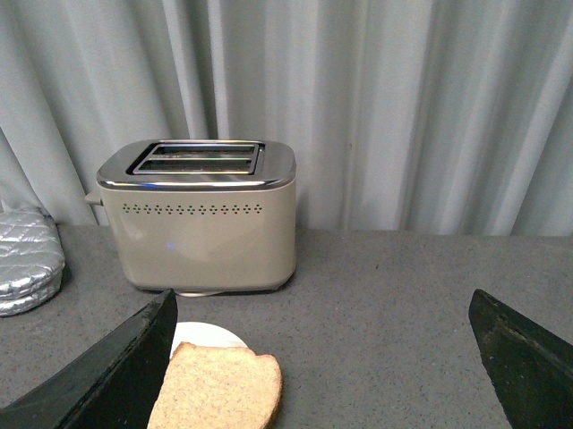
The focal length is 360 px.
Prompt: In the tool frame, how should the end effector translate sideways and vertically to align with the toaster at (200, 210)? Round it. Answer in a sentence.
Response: To center the toaster at (200, 210) on the tool axis, the gripper moves 11 cm left and 14 cm down.

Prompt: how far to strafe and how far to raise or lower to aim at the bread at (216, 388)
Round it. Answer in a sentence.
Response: You'd go 8 cm left and 26 cm down.

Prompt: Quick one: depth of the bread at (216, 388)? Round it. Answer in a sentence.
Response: It's 36 cm away.

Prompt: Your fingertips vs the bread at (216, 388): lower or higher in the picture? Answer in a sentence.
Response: In the picture, the fingertips appear higher than the bread at (216, 388).

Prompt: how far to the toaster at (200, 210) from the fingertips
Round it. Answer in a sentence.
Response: The fingertips are 35 cm from the toaster at (200, 210).

